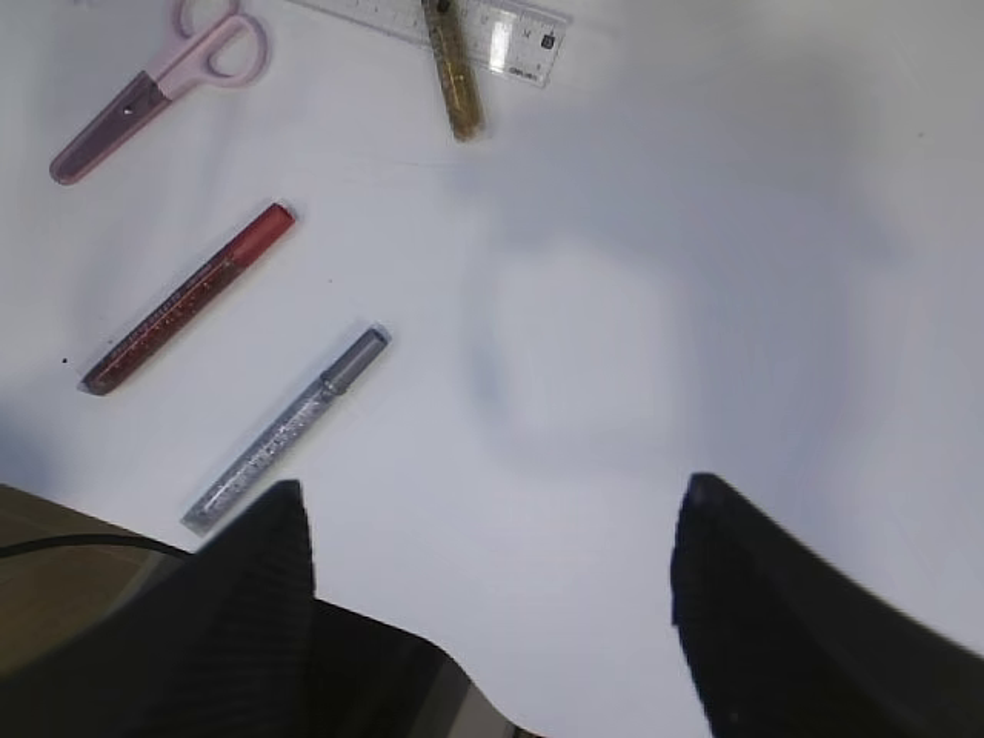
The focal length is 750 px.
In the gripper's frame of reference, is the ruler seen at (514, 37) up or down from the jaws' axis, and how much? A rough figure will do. Up by 2 in.
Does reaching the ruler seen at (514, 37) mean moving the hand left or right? Right.
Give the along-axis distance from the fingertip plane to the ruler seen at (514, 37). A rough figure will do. 10 in.
